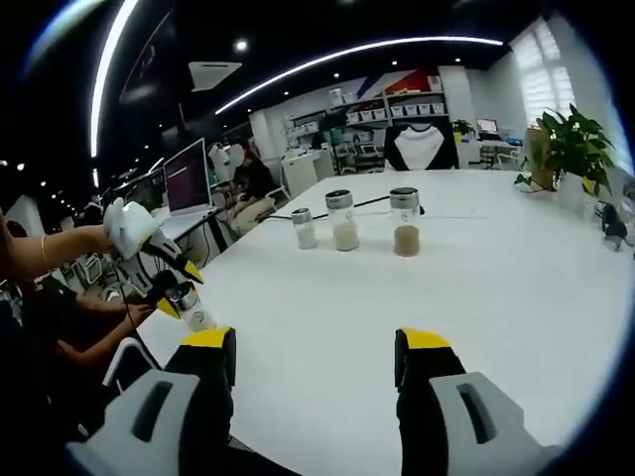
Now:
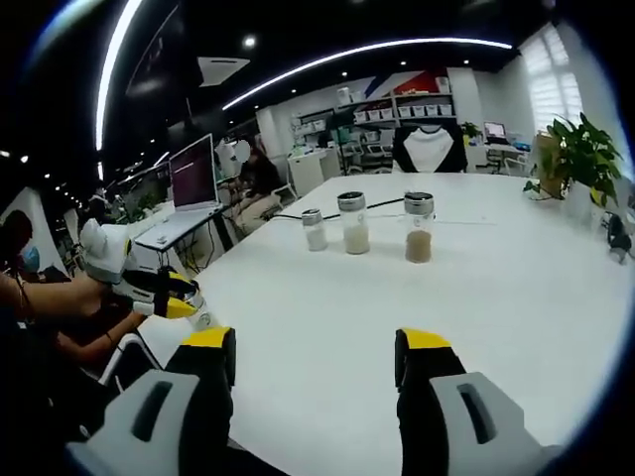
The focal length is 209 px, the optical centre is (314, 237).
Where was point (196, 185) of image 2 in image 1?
[190, 190]
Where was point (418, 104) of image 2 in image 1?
[410, 103]
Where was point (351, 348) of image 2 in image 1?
[340, 341]
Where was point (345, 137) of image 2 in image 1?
[338, 138]
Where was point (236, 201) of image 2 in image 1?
[231, 205]
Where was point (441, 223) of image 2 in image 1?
[430, 218]
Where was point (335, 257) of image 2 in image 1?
[326, 254]
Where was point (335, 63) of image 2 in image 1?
[327, 65]
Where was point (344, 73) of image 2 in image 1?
[336, 75]
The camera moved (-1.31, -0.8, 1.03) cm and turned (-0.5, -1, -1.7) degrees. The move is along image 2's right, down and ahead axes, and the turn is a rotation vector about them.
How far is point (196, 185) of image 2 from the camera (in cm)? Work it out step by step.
In image 1: (190, 190)
Lens distortion: too large to triangulate
Depth by eye ≈ 64.1 cm
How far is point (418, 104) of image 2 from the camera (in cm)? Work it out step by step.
In image 1: (410, 103)
Lens distortion: too large to triangulate
Depth by eye ≈ 355.2 cm
